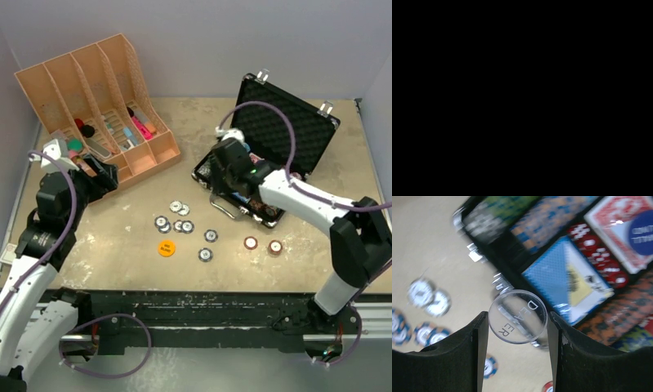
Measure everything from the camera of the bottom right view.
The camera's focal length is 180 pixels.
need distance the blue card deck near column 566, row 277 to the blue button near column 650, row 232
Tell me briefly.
About 10.2 centimetres.
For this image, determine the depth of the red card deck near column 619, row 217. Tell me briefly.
Around 20.3 centimetres.
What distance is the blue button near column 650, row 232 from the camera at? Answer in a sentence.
That's 19.6 centimetres.
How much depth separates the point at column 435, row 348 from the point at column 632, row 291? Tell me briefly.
Roughly 13.2 centimetres farther from the camera.
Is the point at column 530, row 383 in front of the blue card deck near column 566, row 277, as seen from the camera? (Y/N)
N
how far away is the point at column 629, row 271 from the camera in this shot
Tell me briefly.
21.1 centimetres from the camera.
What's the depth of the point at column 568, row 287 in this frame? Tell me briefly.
About 21.4 centimetres from the camera.
